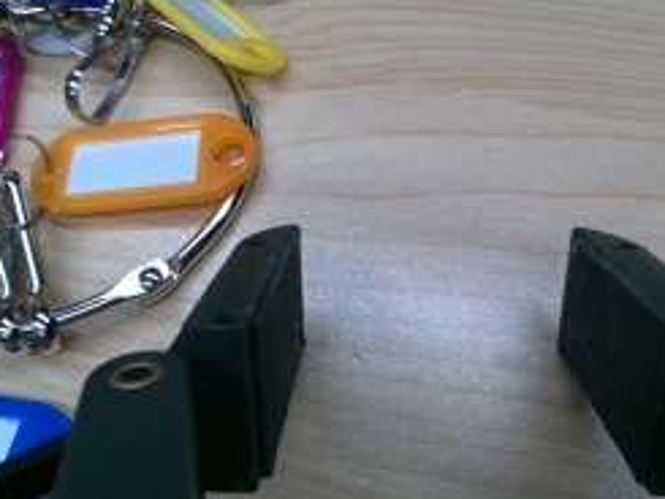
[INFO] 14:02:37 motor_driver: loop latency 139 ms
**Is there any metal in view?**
Yes, there are shiny metal rings and clips.

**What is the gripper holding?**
The gripper isn't holding anything; its jaws are open and empty.

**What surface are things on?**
They are on a light surface with a wood grain.

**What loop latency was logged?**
The logged loop latency was 139 ms.

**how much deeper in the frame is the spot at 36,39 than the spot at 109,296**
4.1 cm

